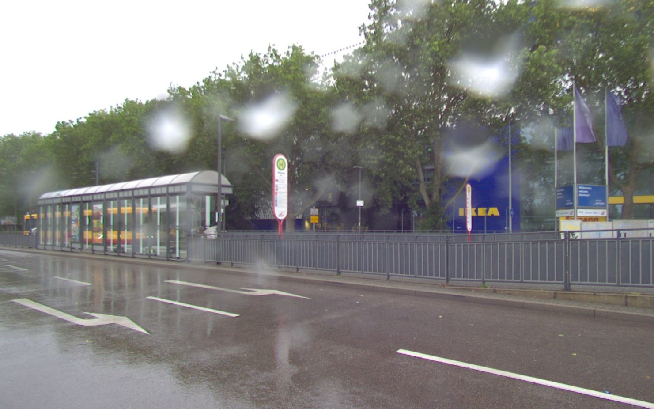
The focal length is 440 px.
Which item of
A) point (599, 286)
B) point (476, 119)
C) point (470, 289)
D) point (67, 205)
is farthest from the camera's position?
point (476, 119)

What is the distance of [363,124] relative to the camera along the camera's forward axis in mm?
31536

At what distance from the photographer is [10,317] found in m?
7.28

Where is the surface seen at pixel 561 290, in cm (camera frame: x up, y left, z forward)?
(-136, -382, 698)

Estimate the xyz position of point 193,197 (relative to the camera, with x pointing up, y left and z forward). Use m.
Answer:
(0.24, 4.54, 15.20)

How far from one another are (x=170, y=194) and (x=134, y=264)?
2825mm

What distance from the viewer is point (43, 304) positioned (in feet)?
27.6

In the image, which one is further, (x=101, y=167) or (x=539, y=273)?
(x=101, y=167)

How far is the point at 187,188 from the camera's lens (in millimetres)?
15181

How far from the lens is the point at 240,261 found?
1297 centimetres

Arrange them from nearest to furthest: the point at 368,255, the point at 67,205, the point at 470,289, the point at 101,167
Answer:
the point at 470,289
the point at 368,255
the point at 67,205
the point at 101,167

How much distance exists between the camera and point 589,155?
3618 cm

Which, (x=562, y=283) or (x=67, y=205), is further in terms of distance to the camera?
(x=67, y=205)

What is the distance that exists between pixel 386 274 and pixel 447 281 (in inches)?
54.1

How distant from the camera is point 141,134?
5322 centimetres

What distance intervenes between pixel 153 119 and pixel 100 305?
38641mm

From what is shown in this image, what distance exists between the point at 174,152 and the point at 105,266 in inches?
1263

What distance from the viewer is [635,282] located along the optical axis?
636 centimetres

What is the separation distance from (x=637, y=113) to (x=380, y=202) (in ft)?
81.4

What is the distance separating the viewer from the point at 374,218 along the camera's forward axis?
60086 mm

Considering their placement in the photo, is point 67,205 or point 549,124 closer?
point 67,205

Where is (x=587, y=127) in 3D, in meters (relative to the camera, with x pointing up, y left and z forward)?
(4.95, -17.37, 28.79)

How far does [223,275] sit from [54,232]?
17.0 metres
